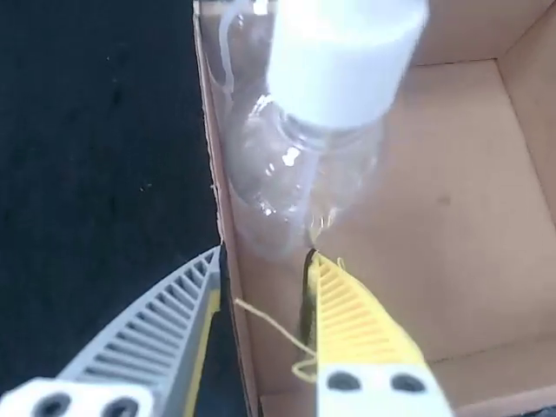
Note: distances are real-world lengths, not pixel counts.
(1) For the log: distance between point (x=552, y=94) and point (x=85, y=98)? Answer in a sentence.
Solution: As the crow flies, point (x=552, y=94) to point (x=85, y=98) is 232 millimeters.
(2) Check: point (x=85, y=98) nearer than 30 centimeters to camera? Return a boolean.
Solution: True
